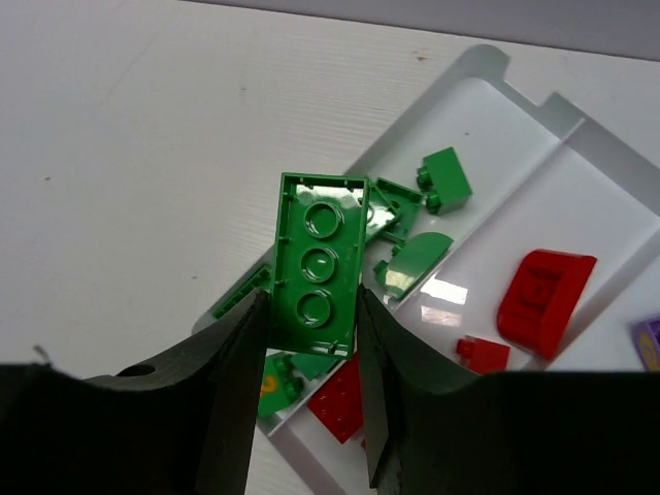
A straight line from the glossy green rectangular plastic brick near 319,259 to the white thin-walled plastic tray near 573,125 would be 19.8 cm long.
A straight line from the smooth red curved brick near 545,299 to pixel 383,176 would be 12.6 cm long.
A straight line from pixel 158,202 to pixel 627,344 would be 32.8 cm long.
